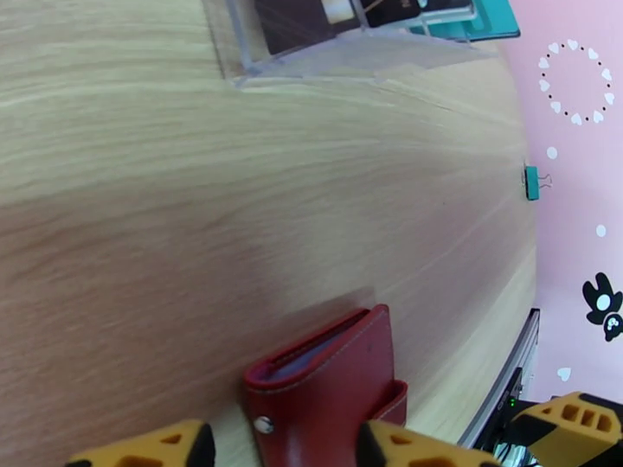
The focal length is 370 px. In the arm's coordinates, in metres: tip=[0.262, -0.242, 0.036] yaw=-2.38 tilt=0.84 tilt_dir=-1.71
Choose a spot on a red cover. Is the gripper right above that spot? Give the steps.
Red cover: pixel (311, 393)
Going straight down, the gripper lands at: (240, 412)
Error right in the picture ≈ 0.020 m
Error up in the picture ≈ 0.005 m
Picture right, in the arm's axes = (cos(yaw), sin(yaw)) = (cos(-2.38), sin(-2.38)) = (-0.724, -0.690)
Picture up, in the arm's axes = (-sin(yaw), cos(yaw)) = (0.690, -0.724)
Move = error right · picture right + error up · picture up = 0.020 · (-0.724, -0.690) + 0.005 · (0.690, -0.724) = (-0.011, -0.017) m
Goal = tip + move = (0.262, -0.242) + (-0.011, -0.017) = (0.251, -0.259) m
Distance to move = √((-0.011)² + (-0.017)²) = 0.02025 m
Lined up (within 0.02 m)? 0.02025 ≥ 0.02, so no
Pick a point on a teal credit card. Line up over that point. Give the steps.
Teal credit card: pixel (494, 22)
Going straight down, the gripper lands at: (240, 412)
Error right in the picture ≈ 0.081 m
Error up in the picture ≈ 0.151 m
Picture right, in the arm's axes = (cos(yaw), sin(yaw)) = (cos(-2.38), sin(-2.38)) = (-0.724, -0.690)
Picture up, in the arm's axes = (-sin(yaw), cos(yaw)) = (0.690, -0.724)
Move = error right · picture right + error up · picture up = 0.081 · (-0.724, -0.690) + 0.151 · (0.690, -0.724) = (0.046, -0.165) m
Goal = tip + move = (0.262, -0.242) + (0.046, -0.165) = (0.308, -0.407) m
Distance to move = √(0.046² + (-0.165)²) = 0.171 m
Lined up before moving (within 0.02 m)? 0.171 ≥ 0.02, so no
